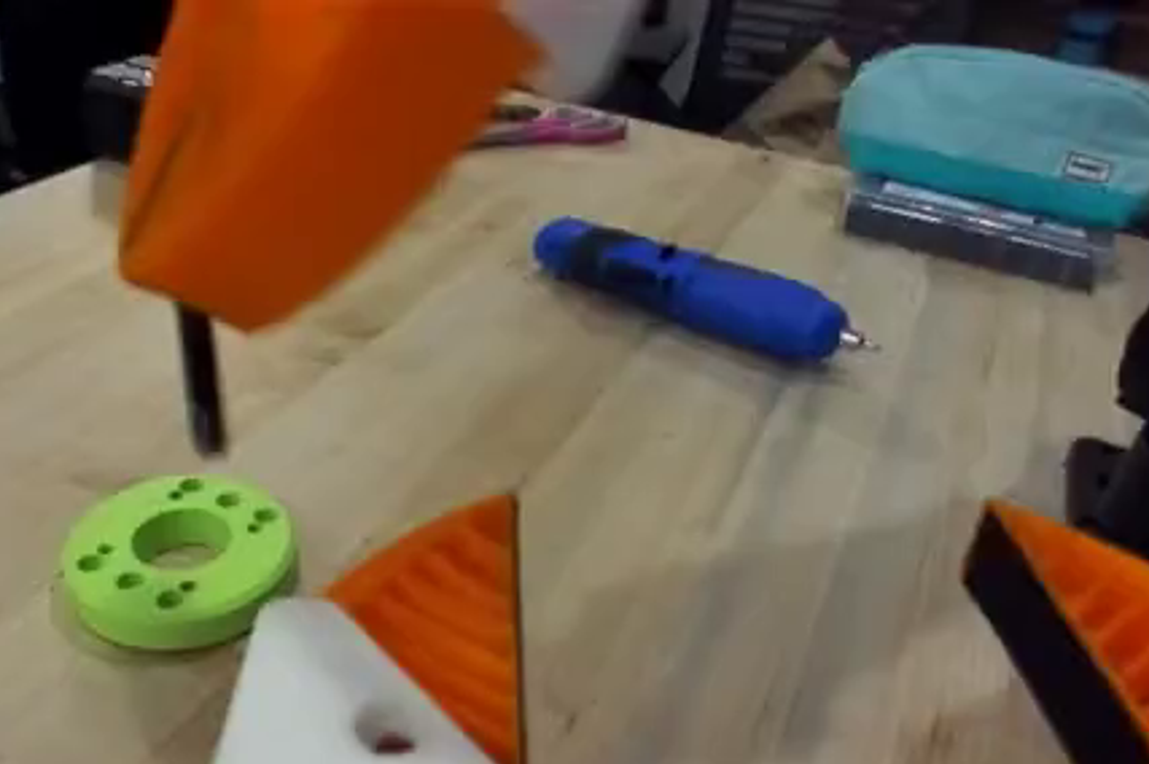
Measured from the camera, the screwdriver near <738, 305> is 58.2 centimeters away.
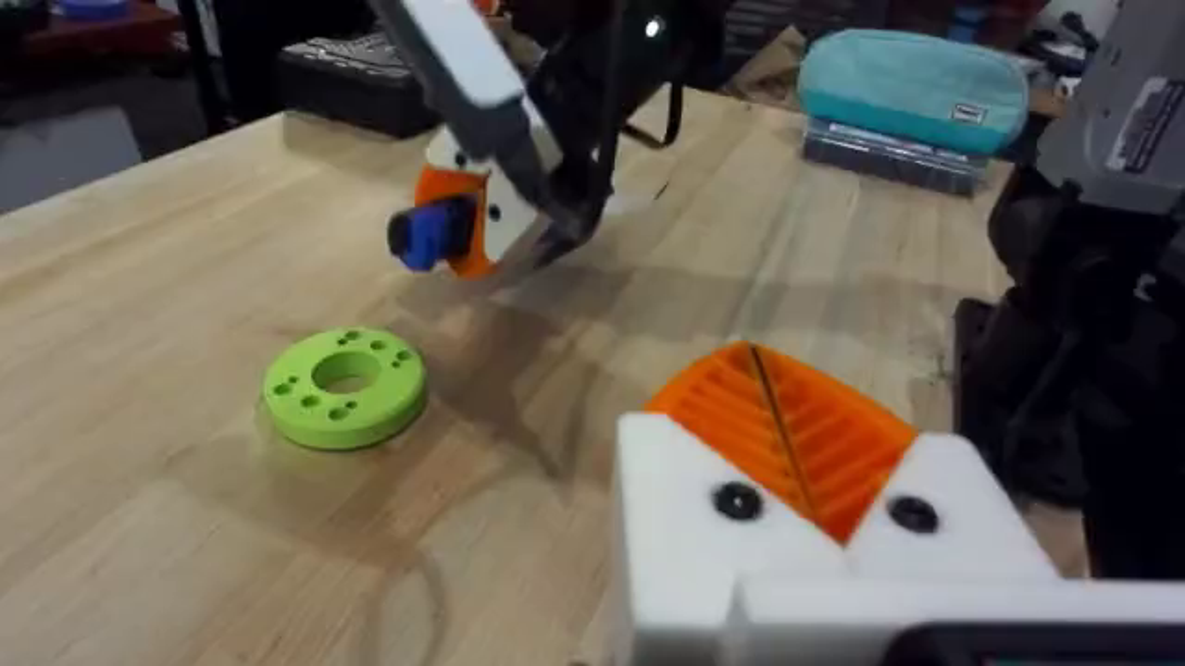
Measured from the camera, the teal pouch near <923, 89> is 74.5 centimeters away.
